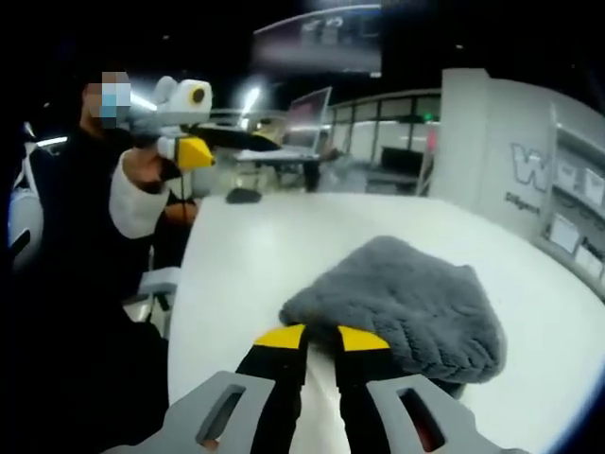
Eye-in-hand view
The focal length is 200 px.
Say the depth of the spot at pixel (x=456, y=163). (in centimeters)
202.6 cm
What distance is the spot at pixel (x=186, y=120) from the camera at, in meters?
0.193 m
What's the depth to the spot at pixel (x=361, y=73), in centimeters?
47.0 cm
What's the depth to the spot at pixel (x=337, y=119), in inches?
180.2 in
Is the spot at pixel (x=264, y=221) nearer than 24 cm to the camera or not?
no
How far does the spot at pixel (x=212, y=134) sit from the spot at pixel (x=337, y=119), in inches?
206.8 in
